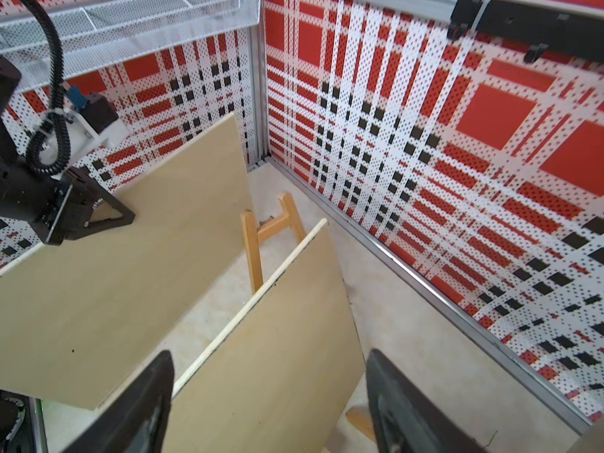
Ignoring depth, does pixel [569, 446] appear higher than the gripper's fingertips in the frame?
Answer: No.
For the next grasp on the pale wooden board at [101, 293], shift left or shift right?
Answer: Going by the photo, left.
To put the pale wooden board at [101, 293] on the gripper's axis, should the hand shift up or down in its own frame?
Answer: Shift down.
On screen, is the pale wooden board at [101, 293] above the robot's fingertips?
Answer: Yes.
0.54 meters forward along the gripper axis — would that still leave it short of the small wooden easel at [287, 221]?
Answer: No
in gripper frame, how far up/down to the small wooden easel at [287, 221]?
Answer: Go 9.5 centimeters down.
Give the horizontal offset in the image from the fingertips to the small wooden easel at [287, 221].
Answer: Maybe 3.2 centimeters to the right.
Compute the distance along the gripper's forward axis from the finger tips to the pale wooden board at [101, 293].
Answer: Estimated 22.0 centimeters.
